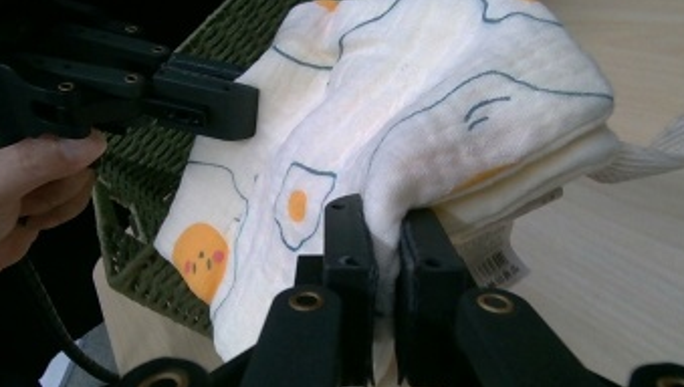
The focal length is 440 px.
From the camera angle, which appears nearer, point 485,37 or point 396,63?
point 485,37

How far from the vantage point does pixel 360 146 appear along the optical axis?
126 millimetres

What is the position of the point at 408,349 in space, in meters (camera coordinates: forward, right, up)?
(0.076, 0.012, -0.027)

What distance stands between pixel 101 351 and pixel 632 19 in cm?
146.9

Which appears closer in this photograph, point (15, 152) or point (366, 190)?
point (366, 190)

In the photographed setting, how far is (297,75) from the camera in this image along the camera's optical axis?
0.18 metres

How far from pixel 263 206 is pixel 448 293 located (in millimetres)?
107

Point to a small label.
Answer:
(493, 259)

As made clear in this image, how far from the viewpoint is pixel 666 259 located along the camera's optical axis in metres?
0.24

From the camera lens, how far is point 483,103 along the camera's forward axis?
97 mm

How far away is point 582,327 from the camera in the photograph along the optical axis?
0.799ft

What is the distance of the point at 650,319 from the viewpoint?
230 mm

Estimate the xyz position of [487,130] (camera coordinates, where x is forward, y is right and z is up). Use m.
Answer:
(0.095, 0.031, 0.014)

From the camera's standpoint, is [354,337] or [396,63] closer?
[354,337]

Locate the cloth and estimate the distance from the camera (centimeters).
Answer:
[388,97], 12.7 centimeters

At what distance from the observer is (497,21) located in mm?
104

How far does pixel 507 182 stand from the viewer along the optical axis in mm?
99

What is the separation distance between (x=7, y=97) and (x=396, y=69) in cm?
13.9

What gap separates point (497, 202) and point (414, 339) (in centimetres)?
4.1
